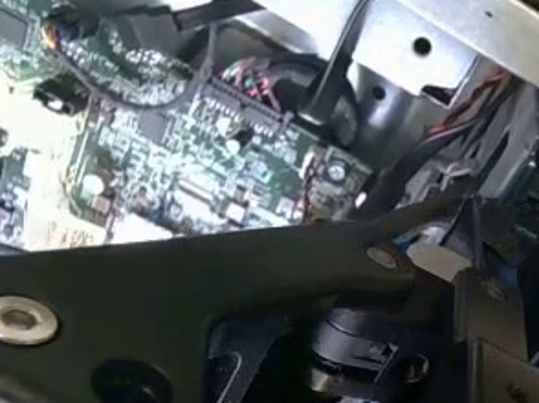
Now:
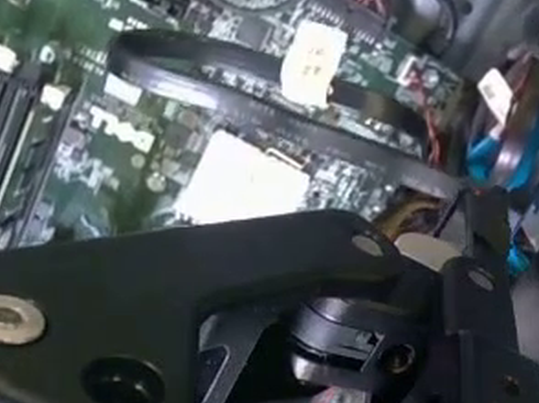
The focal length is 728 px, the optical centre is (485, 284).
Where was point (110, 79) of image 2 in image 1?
[28, 163]
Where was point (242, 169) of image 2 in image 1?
hidden
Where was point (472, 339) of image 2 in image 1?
on the gripper
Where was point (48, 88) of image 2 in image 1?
out of view
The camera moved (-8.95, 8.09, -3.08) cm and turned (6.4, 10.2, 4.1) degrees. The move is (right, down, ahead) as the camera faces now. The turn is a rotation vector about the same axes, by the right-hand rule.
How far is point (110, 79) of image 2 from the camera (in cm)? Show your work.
Match in image 1: (28, 163)
Lens distortion: small
With the camera's turn undone = (28, 163) rotated by (-6.4, -10.2, -4.1) degrees = (-177, 276)
Disparity in x = -177 − 110 = -287 px
Pixels from centre = -177 − 485 = -662 px
Depth = (focal length × move right − pixels from centre × move ahead) ÷ disparity = (728 × (-8.95) − (-662) × (-3.08)) ÷ (-287) = (-6515.6 − 2038.96) ÷ (-287) = -8554.56 ÷ (-287) = 29.8 cm
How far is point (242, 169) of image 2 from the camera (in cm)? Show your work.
Match in image 1: hidden, so can't triangulate
Estimated depth ≈ 31.1 cm
